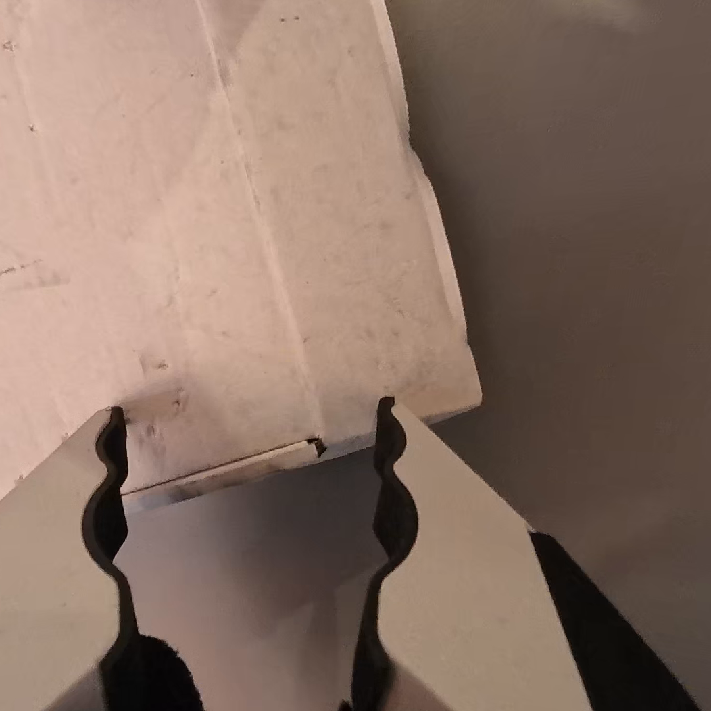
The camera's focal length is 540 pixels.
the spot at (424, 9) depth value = 225 mm
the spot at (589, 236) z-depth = 221 mm
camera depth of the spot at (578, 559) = 204 mm
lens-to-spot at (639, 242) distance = 223 mm
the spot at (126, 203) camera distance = 150 mm
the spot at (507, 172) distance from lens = 221 mm
